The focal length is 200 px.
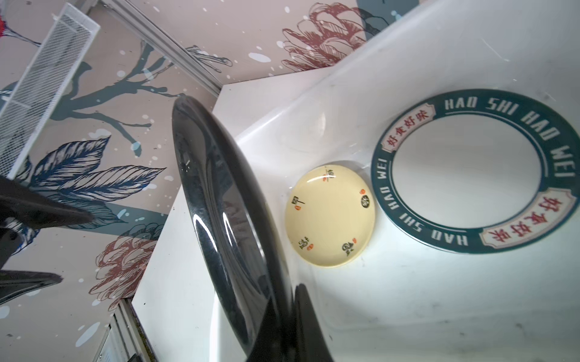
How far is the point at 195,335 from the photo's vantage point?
1.375 feet

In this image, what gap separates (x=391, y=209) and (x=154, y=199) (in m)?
0.708

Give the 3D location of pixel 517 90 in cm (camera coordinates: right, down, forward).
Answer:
(26.7, -9.6, 23.8)

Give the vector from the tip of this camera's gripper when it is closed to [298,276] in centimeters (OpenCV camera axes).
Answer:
(1.6, 9.8, 23.5)

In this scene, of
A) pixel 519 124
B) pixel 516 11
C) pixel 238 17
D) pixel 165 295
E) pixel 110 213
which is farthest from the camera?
pixel 110 213

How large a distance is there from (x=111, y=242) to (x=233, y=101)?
1.775 ft

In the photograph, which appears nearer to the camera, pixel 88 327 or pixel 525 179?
pixel 525 179

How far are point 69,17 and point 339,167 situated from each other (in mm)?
619

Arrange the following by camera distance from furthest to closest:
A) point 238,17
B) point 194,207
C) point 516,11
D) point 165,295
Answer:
point 165,295, point 238,17, point 516,11, point 194,207

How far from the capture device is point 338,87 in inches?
9.44

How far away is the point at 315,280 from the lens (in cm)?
31.3

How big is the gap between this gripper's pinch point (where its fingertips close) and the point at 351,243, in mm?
223

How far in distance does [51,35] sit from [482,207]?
0.785 m

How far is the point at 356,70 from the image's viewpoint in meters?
0.224

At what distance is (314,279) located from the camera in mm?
314

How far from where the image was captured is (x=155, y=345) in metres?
0.484

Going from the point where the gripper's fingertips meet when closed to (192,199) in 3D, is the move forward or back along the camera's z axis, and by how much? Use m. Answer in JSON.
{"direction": "forward", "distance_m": 0.065}

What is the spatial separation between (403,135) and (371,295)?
0.673 feet

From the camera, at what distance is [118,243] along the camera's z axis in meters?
0.620

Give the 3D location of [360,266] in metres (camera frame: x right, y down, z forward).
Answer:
(0.100, 0.116, 0.284)

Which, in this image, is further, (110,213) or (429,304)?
(110,213)

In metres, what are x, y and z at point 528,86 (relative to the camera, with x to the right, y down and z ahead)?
(0.274, -0.099, 0.233)

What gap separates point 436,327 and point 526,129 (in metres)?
0.218

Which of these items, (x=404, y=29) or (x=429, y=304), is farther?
(x=429, y=304)

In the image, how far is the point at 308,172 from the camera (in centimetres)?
36.9

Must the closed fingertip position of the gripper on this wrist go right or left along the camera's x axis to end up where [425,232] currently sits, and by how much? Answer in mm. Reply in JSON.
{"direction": "right", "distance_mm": 154}

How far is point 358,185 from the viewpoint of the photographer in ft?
1.016
